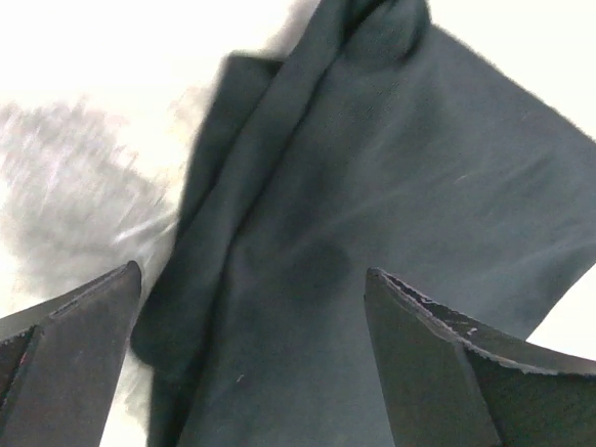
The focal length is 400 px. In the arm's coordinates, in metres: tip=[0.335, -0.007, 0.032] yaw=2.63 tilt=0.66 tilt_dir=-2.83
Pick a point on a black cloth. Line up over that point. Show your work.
Black cloth: pixel (378, 148)
Where the gripper would land: (238, 262)
Error right in the image ≈ 0.057 m
Error up in the image ≈ 0.042 m
Image right, in the arm's axes = (cos(yaw), sin(yaw)) = (cos(2.63), sin(2.63)) = (-0.872, 0.490)
Image up, in the arm's axes = (-sin(yaw), cos(yaw)) = (-0.490, -0.872)
Move = error right × image right + error up × image up = 0.057 × (-0.872, 0.490) + 0.042 × (-0.490, -0.872) = (-0.070, -0.009) m
Target = tip + move = (0.335, -0.007) + (-0.070, -0.009) = (0.265, -0.016) m
Length of the move = √((-0.070)² + (-0.009)²) = 0.071 m
Lined up before moving (within 0.02 m)? 0.071 ≥ 0.02, so no
